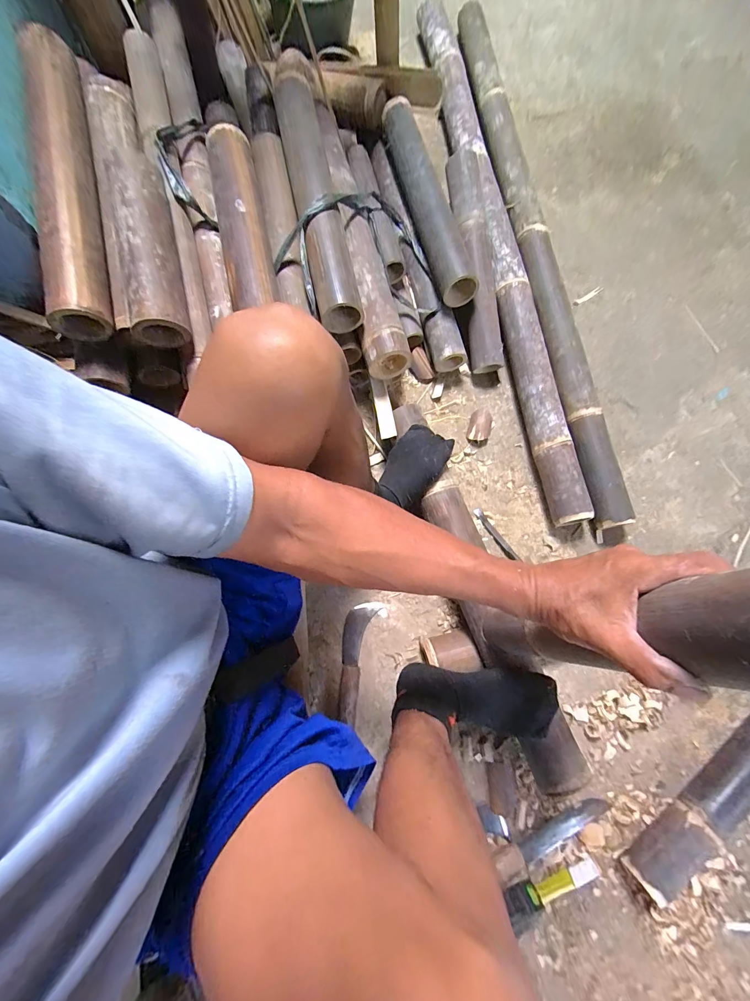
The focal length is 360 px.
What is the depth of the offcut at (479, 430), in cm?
76.2
